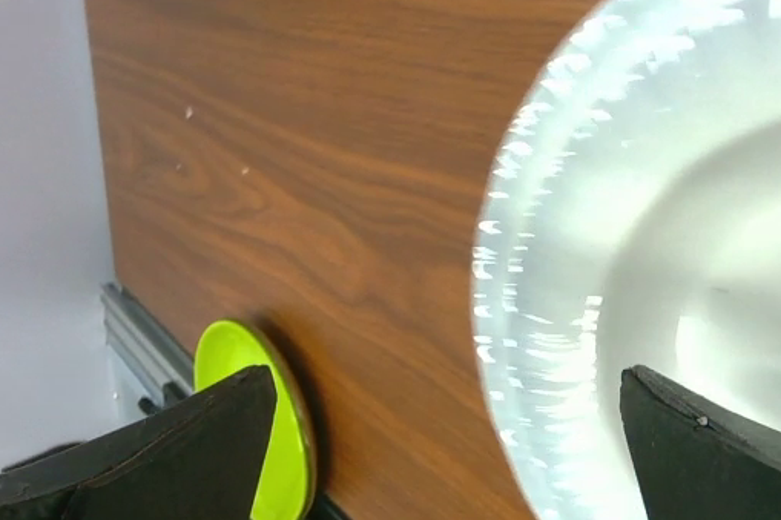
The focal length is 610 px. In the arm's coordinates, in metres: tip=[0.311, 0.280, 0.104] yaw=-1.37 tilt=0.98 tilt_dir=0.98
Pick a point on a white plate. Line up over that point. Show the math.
White plate: pixel (705, 215)
Spot straight below the gripper: (568, 337)
Error right in the picture ≈ 0.033 m
Error up in the picture ≈ 0.038 m
Picture right, in the arm's axes = (cos(yaw), sin(yaw)) = (cos(-1.37), sin(-1.37)) = (0.199, -0.980)
Picture up, in the arm's axes = (-sin(yaw), cos(yaw)) = (0.980, 0.199)
Move = error right × picture right + error up × picture up = 0.033 × (0.199, -0.980) + 0.038 × (0.980, 0.199) = (0.044, -0.025) m
Target = tip + move = (0.311, 0.280) + (0.044, -0.025) = (0.355, 0.255) m
Distance to move = √(0.044² + (-0.025)²) = 0.051 m
Lined up to begin with (within 0.02 m)? 0.051 ≥ 0.02, so no
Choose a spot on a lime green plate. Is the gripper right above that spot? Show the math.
Lime green plate: pixel (230, 345)
Spot straight below the gripper: (568, 337)
Error right in the picture ≈ -0.302 m
Error up in the picture ≈ -0.077 m
Picture right, in the arm's axes = (cos(yaw), sin(yaw)) = (cos(-1.37), sin(-1.37)) = (0.199, -0.980)
Picture up, in the arm's axes = (-sin(yaw), cos(yaw)) = (0.980, 0.199)
Move = error right × picture right + error up × picture up = -0.302 × (0.199, -0.980) + (-0.077) × (0.980, 0.199) = (-0.136, 0.281) m
Target = tip + move = (0.311, 0.280) + (-0.136, 0.281) = (0.175, 0.561) m
Distance to move = √((-0.136)² + 0.281²) = 0.312 m
Lined up (within 0.02 m)? 0.312 ≥ 0.02, so no
